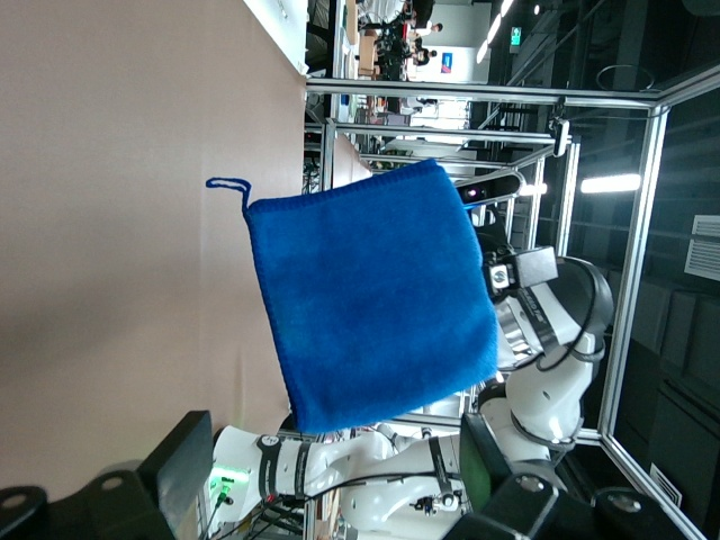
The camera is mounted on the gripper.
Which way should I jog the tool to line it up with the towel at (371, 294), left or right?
right
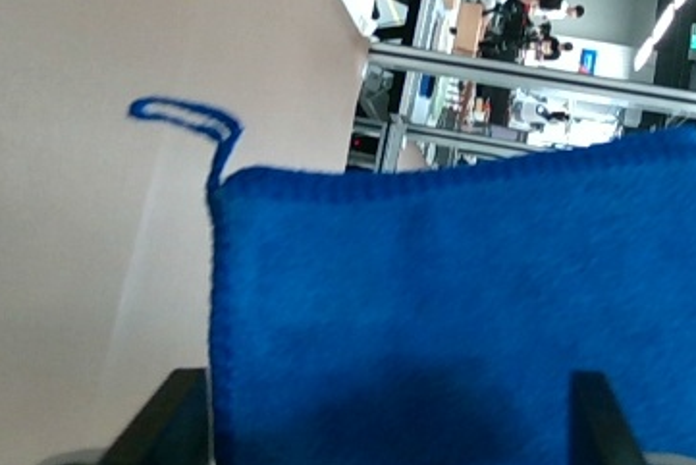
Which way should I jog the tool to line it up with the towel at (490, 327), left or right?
right
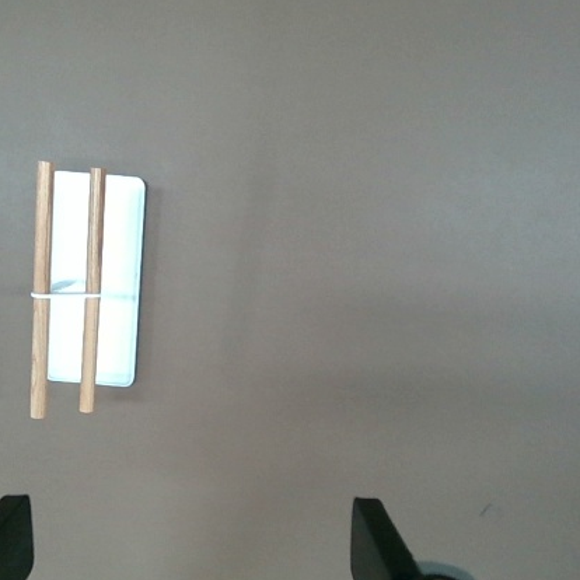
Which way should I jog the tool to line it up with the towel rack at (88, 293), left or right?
left
